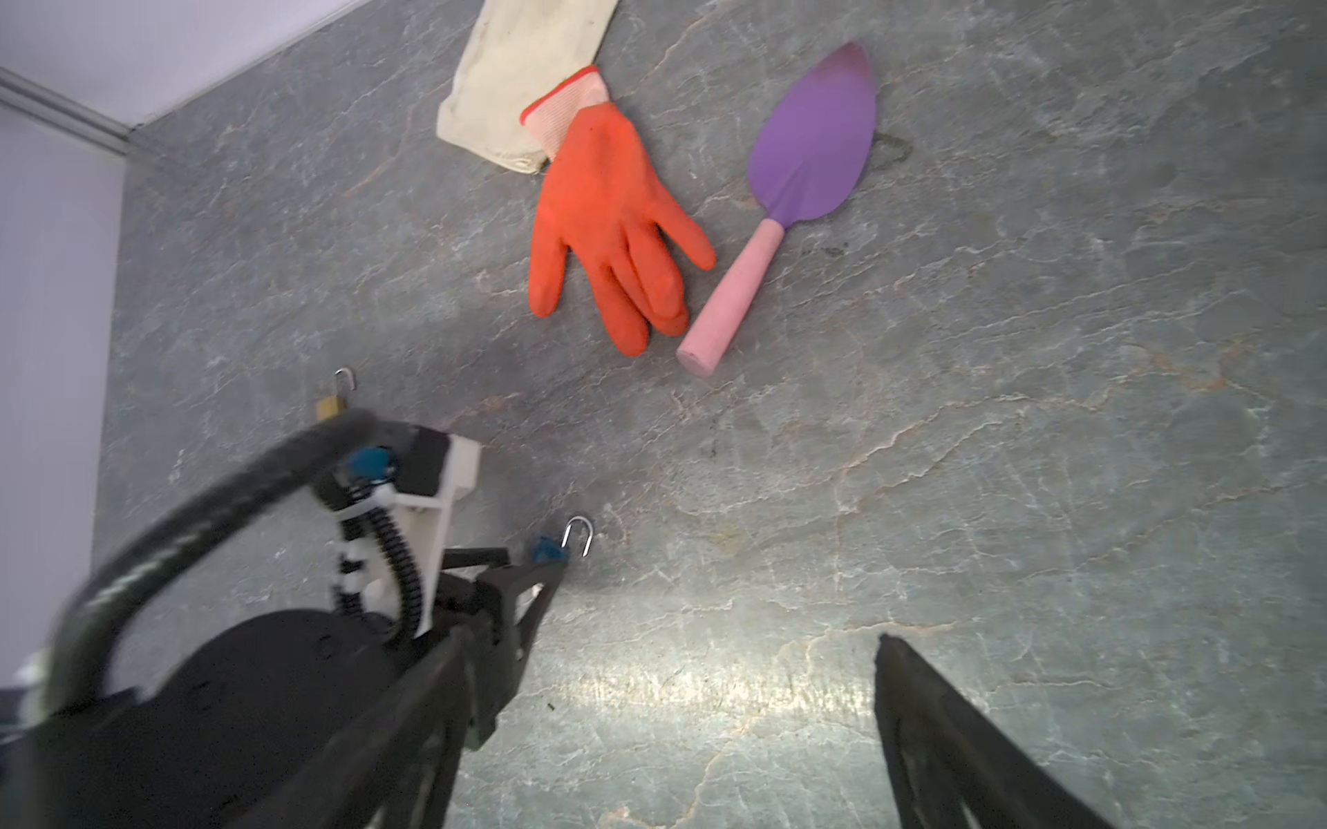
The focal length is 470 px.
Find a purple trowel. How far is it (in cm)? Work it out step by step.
Pixel: (813, 145)
Edge pixels: (682, 363), (868, 60)
Span in the image = √((868 - 682)² + (363 - 60)²) = 356 px
Real span ≈ 20.7 cm
Depth = focal length · real span / span in the image = 470 · 20.7 / 356 = 27.3 cm
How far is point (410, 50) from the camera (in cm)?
44.8
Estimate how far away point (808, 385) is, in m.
0.29
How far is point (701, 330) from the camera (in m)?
0.28
